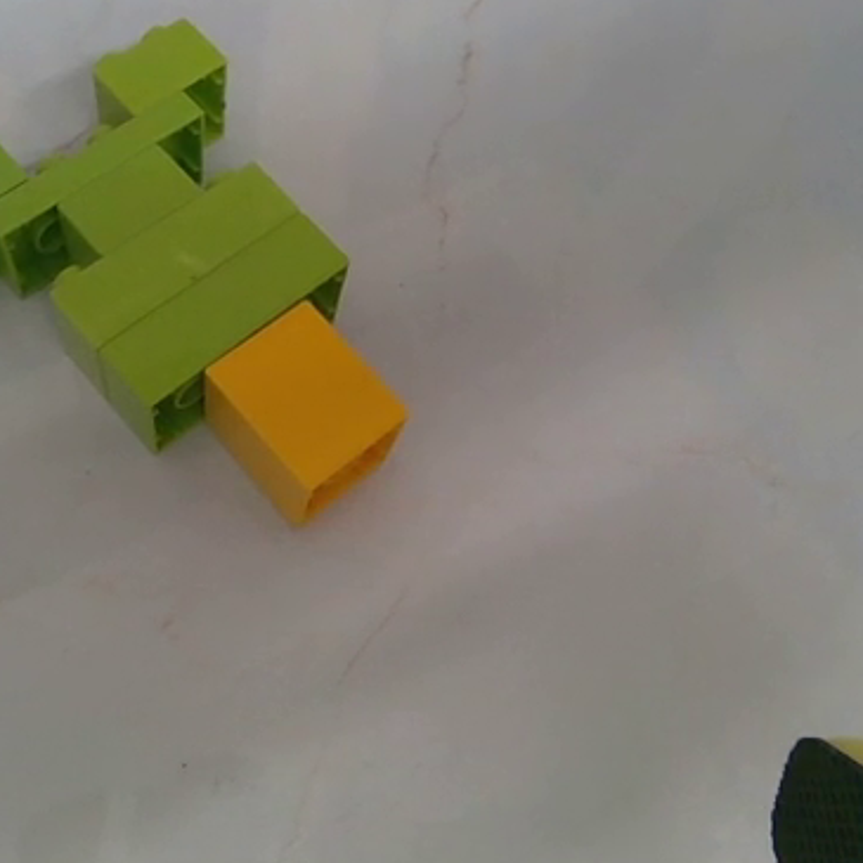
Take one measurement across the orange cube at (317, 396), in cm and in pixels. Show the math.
Actual span ≈ 4.0 cm
Edges: (240, 460), (362, 360)
Apparent span = √((362 - 240)² + (460 - 360)²) = 158 px
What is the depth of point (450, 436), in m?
0.252
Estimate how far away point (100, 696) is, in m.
0.218
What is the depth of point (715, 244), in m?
0.286
